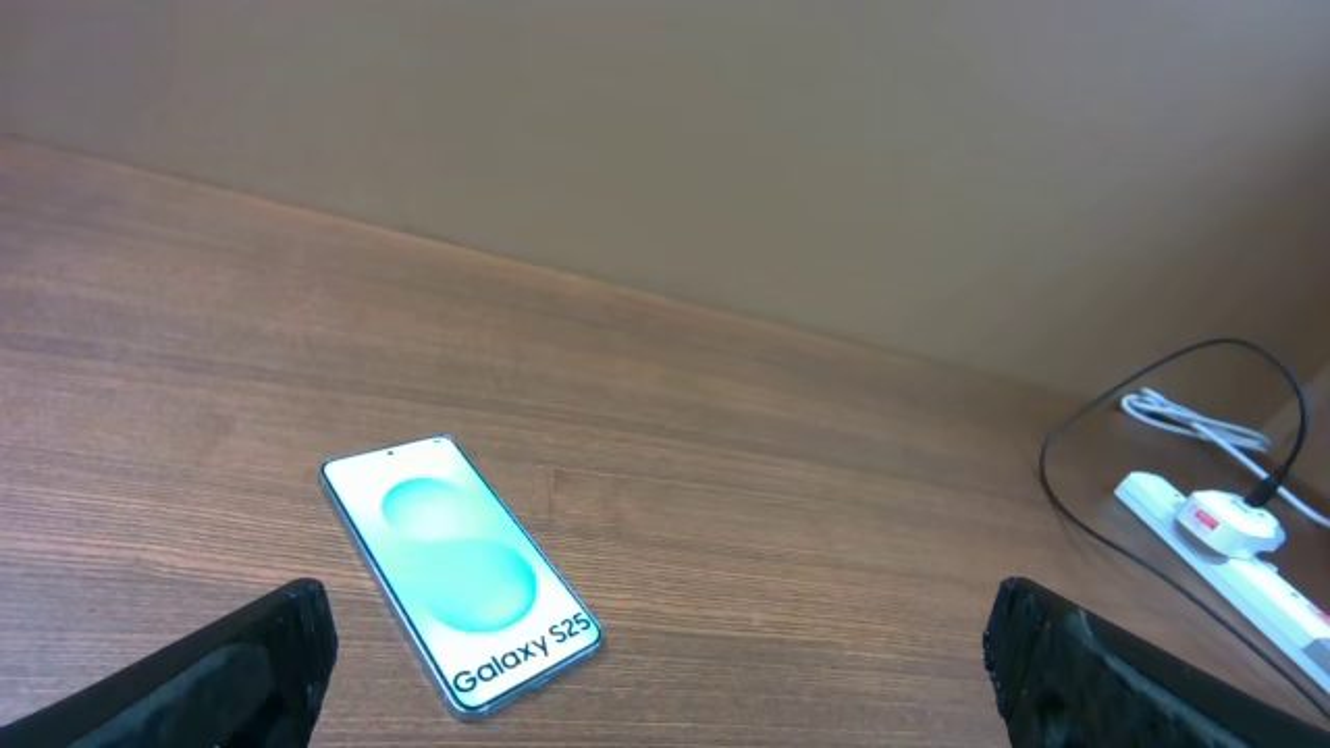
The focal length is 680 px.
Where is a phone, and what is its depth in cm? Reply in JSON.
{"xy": [501, 624], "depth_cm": 27.8}
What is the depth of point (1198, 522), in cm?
52.8
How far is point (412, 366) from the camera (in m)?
0.420
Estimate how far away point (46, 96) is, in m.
0.485
